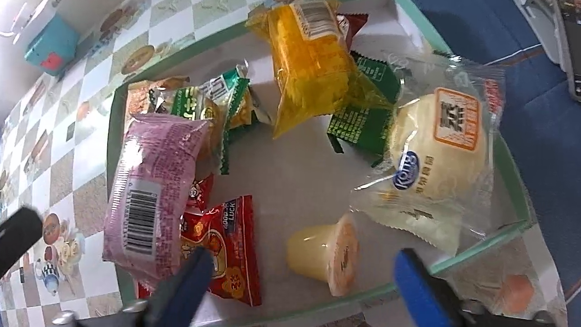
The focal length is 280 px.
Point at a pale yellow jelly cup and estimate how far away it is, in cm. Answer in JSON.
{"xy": [322, 252], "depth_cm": 14.8}
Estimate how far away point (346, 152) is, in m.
0.195
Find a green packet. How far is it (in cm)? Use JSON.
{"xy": [364, 128], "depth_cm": 16.9}
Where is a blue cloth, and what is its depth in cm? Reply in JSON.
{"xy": [482, 30], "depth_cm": 20.6}
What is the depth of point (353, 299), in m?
0.146
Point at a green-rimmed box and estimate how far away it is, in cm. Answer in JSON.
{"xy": [300, 185], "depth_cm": 19.4}
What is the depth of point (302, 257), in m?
0.158
